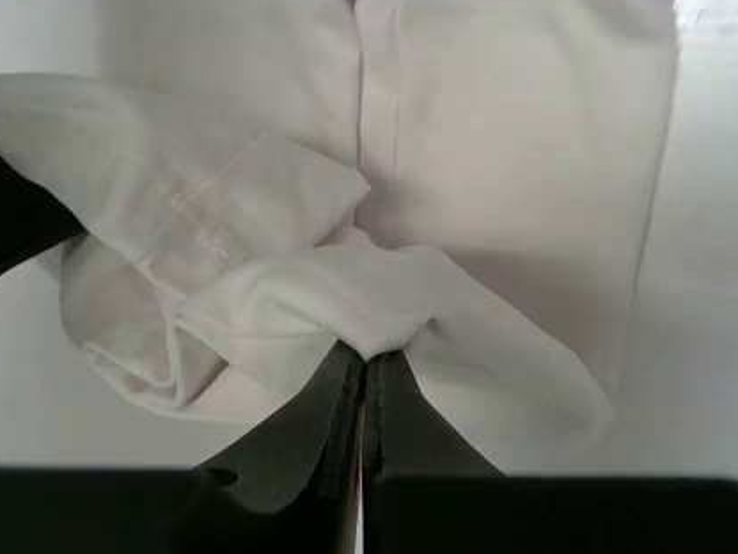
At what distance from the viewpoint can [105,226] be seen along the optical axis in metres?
0.19

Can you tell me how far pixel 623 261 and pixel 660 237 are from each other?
0.01 meters

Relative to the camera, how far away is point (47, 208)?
20.1 centimetres

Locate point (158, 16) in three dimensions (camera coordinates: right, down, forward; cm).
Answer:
(-8.9, -11.1, 29.8)

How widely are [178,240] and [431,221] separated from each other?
0.370 feet

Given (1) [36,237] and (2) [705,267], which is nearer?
(1) [36,237]

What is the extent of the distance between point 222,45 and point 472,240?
13.1 cm

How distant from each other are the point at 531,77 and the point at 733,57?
6.6 cm

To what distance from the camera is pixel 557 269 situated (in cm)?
25.7

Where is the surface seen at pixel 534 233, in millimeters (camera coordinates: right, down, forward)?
(62, -16, 257)

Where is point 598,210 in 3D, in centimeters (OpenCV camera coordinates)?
(8.3, -2.4, 24.6)

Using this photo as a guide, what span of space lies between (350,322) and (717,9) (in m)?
0.17

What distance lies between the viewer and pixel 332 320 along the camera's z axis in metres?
0.14

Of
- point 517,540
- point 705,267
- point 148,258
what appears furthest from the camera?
point 705,267

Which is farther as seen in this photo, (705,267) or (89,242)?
(705,267)

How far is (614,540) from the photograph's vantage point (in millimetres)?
32

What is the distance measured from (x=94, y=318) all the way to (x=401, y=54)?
0.471 feet

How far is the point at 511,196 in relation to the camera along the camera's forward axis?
257mm

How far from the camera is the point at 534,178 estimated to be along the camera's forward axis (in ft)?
0.83

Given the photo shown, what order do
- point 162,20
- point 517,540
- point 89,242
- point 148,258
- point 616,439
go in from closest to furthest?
point 517,540 < point 148,258 < point 89,242 < point 616,439 < point 162,20

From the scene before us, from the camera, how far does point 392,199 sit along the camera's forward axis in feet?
0.91

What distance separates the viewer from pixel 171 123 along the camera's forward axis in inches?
7.51

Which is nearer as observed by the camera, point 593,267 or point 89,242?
point 89,242
